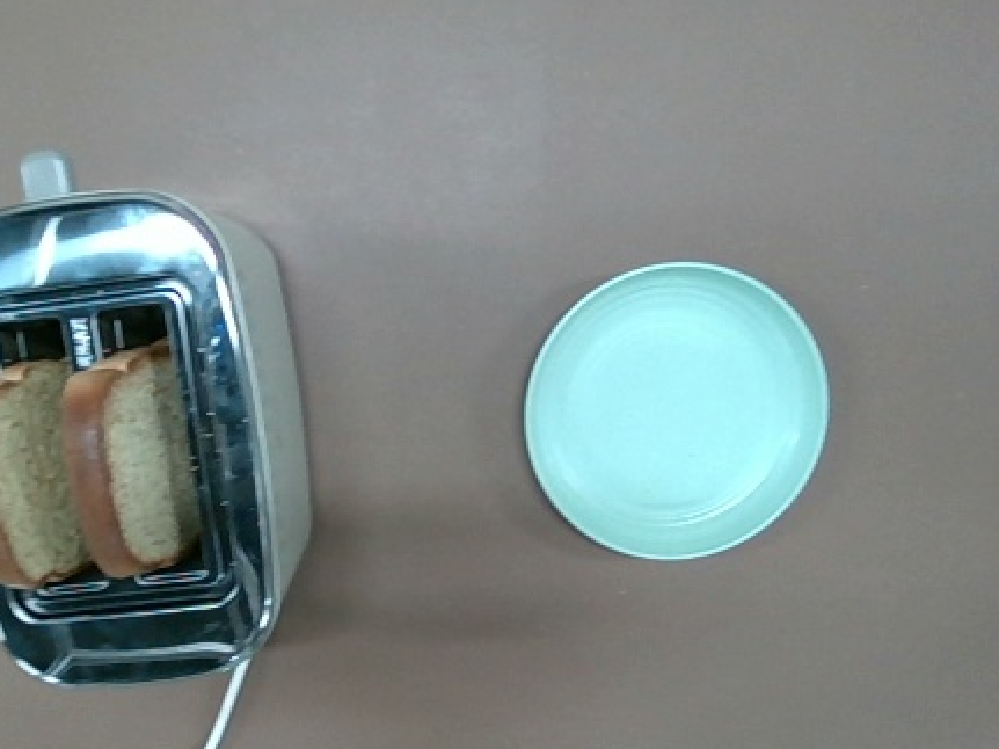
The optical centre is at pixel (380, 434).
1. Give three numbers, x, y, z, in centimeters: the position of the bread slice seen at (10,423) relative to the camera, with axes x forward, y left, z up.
(41.8, 17.3, 0.5)
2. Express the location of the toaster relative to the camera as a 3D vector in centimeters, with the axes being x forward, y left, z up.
(43.1, 14.8, 7.7)
